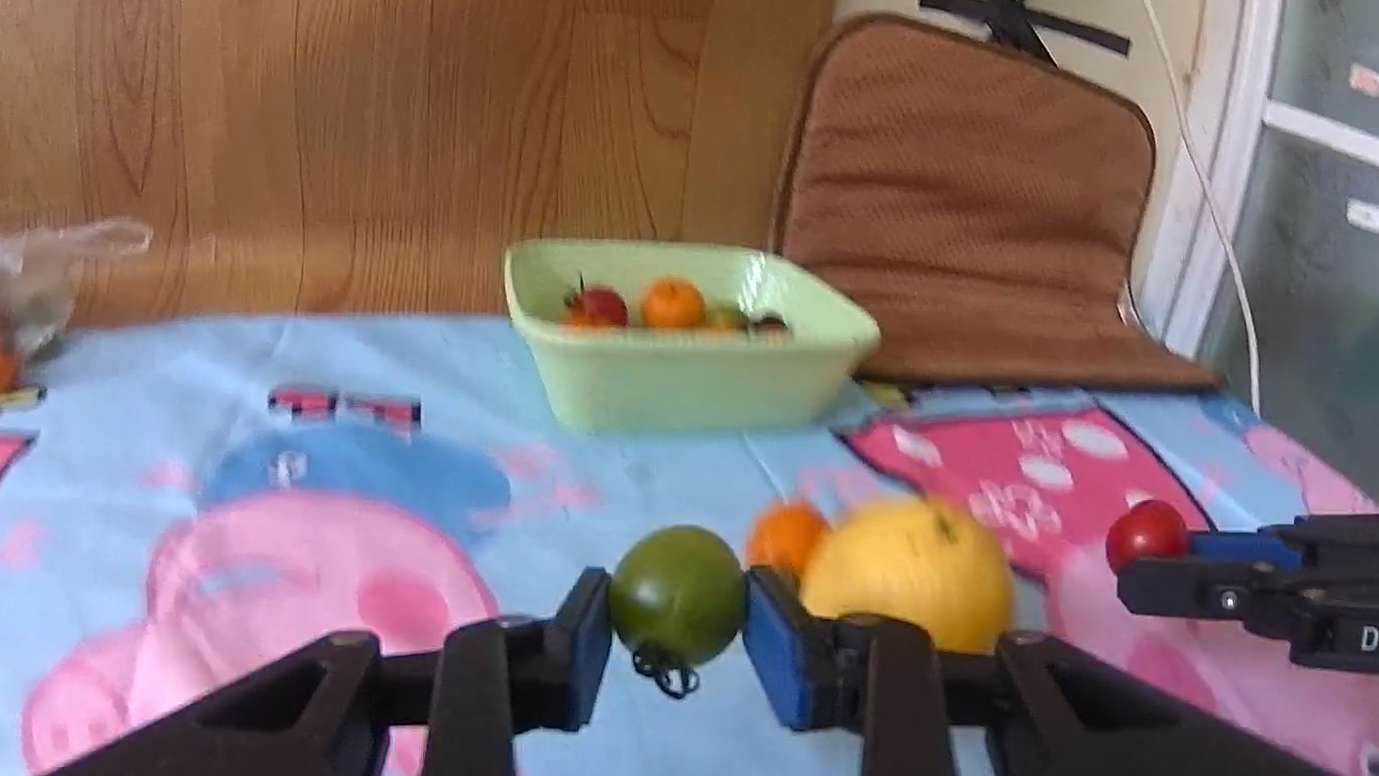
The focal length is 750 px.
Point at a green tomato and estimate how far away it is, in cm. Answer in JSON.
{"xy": [677, 598], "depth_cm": 14.0}
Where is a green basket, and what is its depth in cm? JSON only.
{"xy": [610, 379], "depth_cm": 32.1}
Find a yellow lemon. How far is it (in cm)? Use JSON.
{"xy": [924, 562], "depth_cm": 19.8}
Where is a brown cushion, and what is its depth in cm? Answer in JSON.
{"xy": [963, 188], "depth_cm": 54.9}
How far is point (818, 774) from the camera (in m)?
0.19
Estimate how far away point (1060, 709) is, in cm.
7.5
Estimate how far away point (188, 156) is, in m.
0.41
